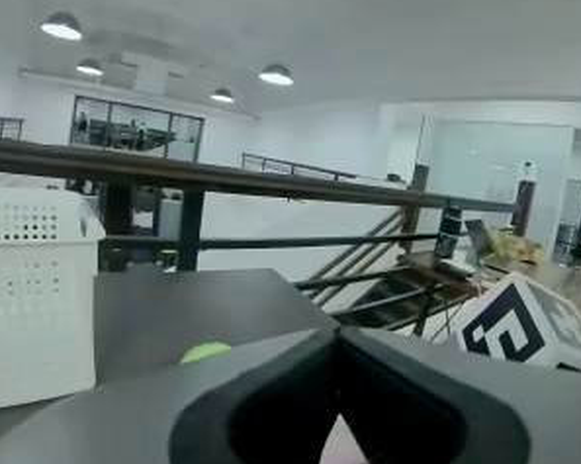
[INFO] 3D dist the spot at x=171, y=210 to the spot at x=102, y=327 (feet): 28.7
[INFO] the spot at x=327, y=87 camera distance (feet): 15.0
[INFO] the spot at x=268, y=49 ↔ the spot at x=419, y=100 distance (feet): 10.4
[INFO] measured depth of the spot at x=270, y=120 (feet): 21.6
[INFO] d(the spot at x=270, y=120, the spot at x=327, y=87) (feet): 7.5
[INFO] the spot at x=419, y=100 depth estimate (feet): 10.5
